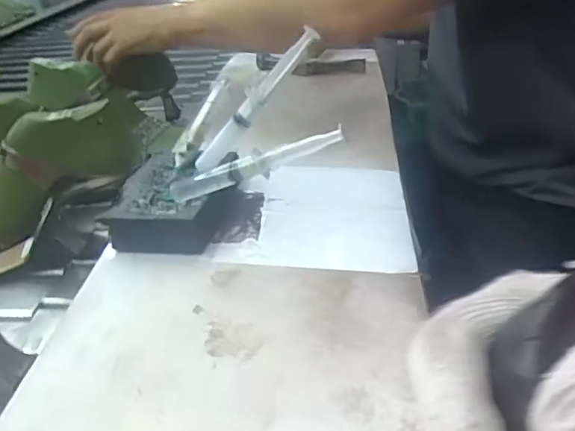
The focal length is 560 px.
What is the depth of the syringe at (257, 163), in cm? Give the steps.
Edges: (169, 196), (343, 133)
Real size ≈ 14.4 cm
Size in the image = √((343 - 169)² + (196 - 133)²) = 185 px
Distance from the camera = focal length · real size / size in the image = 560 · 14.4 / 185 = 43.6 cm
